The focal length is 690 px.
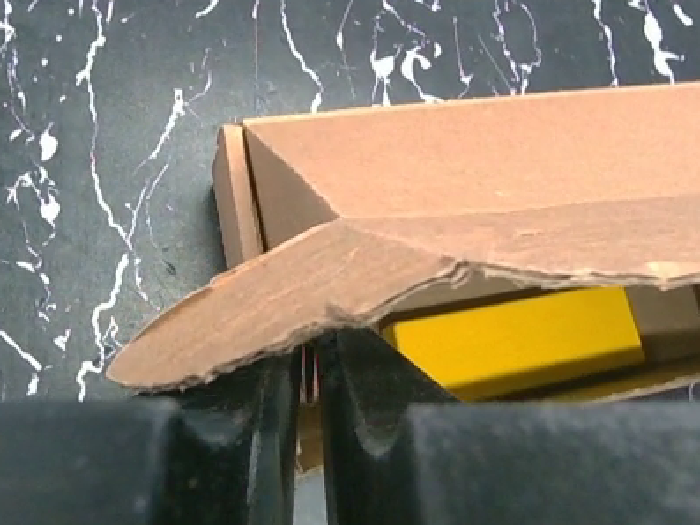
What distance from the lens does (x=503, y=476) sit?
0.033m

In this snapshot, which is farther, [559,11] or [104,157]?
[559,11]

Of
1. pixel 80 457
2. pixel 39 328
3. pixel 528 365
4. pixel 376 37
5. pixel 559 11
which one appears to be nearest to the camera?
pixel 80 457

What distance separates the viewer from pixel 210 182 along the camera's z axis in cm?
23.3

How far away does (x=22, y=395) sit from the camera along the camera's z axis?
205 mm

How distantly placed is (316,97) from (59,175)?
94 mm

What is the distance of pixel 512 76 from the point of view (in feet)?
0.900

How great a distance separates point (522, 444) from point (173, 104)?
0.730 feet

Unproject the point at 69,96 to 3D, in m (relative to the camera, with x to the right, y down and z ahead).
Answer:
(-0.095, -0.056, 0.226)

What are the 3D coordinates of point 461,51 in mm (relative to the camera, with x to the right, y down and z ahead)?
(44, -84, 270)

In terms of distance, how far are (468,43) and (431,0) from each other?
0.023m

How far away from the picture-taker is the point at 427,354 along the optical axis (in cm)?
22.7

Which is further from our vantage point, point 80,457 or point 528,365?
point 528,365

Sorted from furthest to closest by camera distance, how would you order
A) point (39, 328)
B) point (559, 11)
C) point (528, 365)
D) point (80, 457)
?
point (559, 11) → point (528, 365) → point (39, 328) → point (80, 457)

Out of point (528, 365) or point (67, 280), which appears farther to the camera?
point (528, 365)

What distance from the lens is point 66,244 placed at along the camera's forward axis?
0.710ft

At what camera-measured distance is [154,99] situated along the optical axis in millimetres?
234

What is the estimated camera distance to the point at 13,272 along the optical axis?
0.211m

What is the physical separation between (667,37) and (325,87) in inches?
6.27

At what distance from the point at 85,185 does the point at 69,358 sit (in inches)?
2.19

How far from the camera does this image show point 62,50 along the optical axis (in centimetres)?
22.8

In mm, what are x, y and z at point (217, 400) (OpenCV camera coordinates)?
(-15, 16, 81)

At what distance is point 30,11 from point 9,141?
49 millimetres
